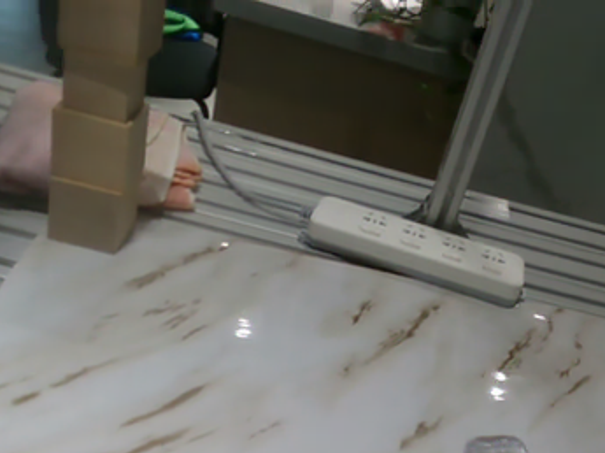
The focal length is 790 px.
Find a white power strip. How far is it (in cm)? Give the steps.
Location: (370, 236)
Edge pixels: (311, 218), (522, 283)
Span in pixels = √((522 − 311)² + (283 − 218)²) = 221 px
Physical span ≈ 21.9 cm
Distance from the camera = focal length × physical span ÷ span in pixels = 790 × 21.9 ÷ 221 = 78.3 cm
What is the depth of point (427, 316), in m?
0.732
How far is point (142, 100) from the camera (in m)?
0.656
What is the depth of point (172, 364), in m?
0.595
